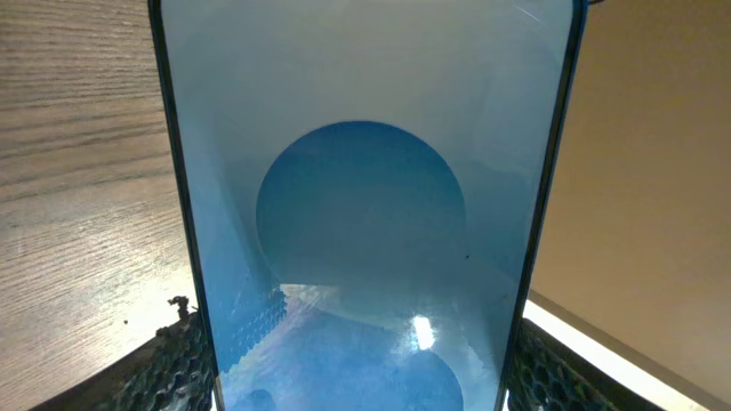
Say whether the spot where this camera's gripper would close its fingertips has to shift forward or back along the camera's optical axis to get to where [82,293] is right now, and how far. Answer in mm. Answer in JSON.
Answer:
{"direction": "forward", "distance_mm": 54}

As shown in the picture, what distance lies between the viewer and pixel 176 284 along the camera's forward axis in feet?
0.636

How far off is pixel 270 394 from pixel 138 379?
3.8cm

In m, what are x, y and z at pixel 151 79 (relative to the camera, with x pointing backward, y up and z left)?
(-0.134, 0.046, 0.079)

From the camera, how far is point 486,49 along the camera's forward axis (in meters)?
0.070

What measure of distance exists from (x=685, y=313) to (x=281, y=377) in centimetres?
74.8

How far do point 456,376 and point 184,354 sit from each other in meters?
0.065

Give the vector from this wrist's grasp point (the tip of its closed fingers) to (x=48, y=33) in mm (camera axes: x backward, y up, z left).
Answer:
(-9, 83, 89)

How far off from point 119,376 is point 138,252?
0.117 meters

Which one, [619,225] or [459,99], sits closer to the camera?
[459,99]

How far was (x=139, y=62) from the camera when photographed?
0.128 metres

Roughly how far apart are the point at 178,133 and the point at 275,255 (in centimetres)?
3.3

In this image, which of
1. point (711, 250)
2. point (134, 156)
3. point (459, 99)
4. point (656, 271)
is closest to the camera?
point (459, 99)

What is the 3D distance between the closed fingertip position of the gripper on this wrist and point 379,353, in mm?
6

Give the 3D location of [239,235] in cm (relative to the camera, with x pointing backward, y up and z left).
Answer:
(-8.2, -0.7, 2.8)

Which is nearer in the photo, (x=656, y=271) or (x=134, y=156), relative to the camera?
(x=134, y=156)

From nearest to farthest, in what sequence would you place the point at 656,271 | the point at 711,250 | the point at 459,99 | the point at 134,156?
the point at 459,99, the point at 134,156, the point at 711,250, the point at 656,271

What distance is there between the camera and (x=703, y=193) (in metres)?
0.548

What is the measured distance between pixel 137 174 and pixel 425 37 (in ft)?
0.424

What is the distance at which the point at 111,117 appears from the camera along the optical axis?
0.420ft

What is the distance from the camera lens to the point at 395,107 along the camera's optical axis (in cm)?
7.4

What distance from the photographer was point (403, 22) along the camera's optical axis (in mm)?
69

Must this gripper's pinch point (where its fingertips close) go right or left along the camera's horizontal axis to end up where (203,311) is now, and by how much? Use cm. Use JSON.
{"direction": "left", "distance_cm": 3.8}

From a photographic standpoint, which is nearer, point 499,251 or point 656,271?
point 499,251

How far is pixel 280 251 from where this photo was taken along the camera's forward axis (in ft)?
0.275

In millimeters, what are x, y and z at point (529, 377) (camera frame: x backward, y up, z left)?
(-79, -37, -35)

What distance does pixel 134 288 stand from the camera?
0.171 m
